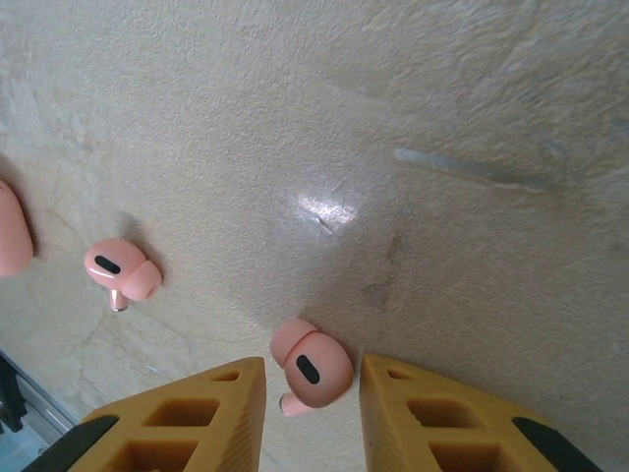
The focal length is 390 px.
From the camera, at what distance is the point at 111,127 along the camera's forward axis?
0.110 m

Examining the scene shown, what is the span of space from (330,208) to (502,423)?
1.91 inches

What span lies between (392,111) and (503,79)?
0.69 inches

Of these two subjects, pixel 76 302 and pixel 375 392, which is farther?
pixel 76 302

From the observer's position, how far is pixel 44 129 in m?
0.129

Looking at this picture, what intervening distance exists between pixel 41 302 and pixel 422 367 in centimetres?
19.1

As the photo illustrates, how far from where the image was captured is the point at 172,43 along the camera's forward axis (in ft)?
0.286

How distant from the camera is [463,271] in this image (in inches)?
2.78

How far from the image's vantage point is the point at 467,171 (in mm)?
64

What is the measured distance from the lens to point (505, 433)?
0.196 feet

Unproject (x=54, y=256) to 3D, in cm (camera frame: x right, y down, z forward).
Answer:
(-10.9, 1.0, 16.2)

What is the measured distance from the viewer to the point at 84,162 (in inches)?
4.89

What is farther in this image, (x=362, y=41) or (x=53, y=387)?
(x=53, y=387)

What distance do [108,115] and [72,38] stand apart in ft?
0.072

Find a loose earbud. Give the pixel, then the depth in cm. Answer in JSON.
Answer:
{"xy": [121, 270], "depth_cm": 11.5}

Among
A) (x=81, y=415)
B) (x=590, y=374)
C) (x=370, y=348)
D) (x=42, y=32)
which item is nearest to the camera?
(x=590, y=374)

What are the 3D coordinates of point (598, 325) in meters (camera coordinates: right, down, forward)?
(0.046, 0.015, 0.062)

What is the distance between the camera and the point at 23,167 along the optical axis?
148 millimetres
